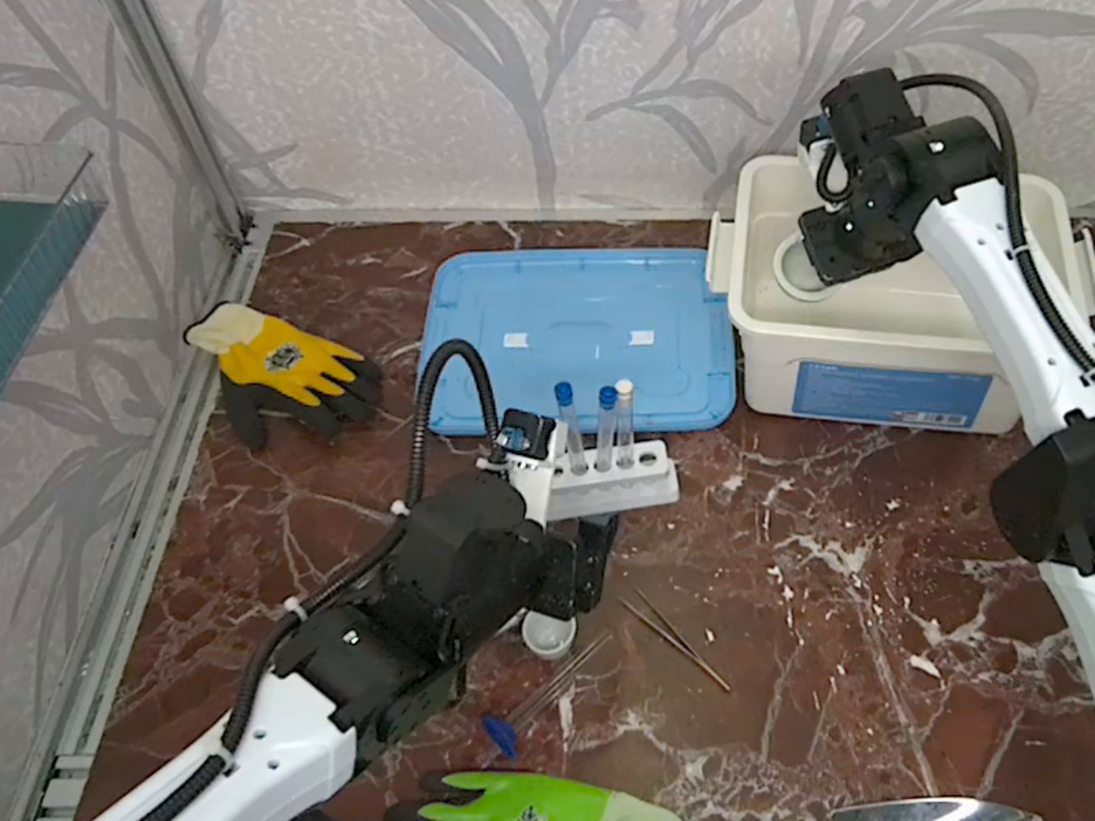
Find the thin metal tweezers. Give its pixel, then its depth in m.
(666, 629), 0.903 m
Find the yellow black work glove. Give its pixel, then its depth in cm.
(272, 373), 106.5 cm
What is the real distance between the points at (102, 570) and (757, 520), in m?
0.654
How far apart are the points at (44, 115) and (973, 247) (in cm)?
83.5
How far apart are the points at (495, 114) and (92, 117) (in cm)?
41.1
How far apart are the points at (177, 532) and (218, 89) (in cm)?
48.9
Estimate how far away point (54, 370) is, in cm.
94.4
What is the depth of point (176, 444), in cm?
107.3
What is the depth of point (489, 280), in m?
1.194
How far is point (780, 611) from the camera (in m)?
0.929
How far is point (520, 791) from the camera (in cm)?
81.3
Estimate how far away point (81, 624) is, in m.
0.972
